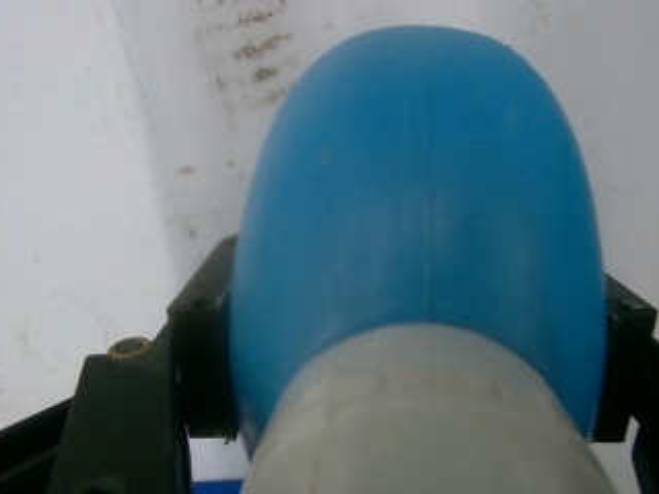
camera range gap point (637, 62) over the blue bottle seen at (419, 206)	11.5 cm
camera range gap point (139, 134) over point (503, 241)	15.0 cm
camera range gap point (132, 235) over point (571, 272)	16.3 cm
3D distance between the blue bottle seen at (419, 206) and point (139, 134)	19.1 cm
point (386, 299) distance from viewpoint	6.8 cm
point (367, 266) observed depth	7.0 cm
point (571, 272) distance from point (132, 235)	21.6 cm
